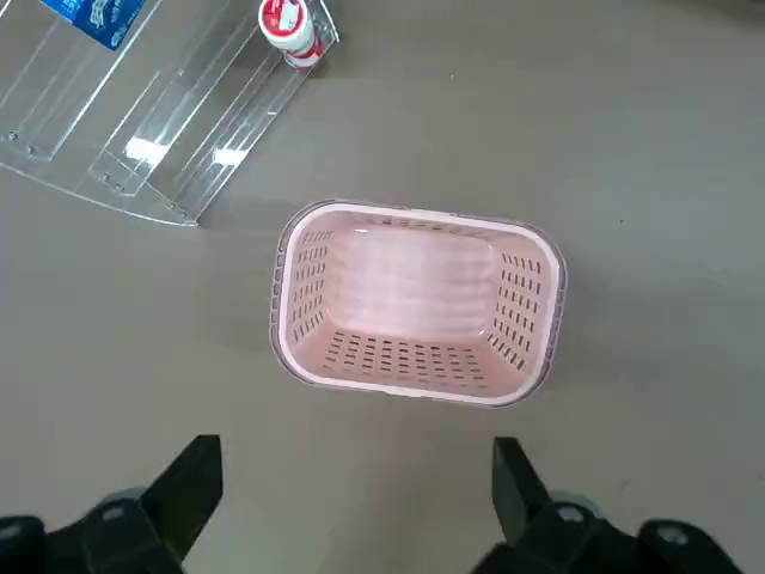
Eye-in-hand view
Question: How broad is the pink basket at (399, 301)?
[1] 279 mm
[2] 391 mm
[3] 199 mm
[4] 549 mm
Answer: [3]

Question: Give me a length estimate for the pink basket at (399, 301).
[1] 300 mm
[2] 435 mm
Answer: [1]

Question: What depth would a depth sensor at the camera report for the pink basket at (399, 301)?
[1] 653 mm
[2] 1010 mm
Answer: [1]

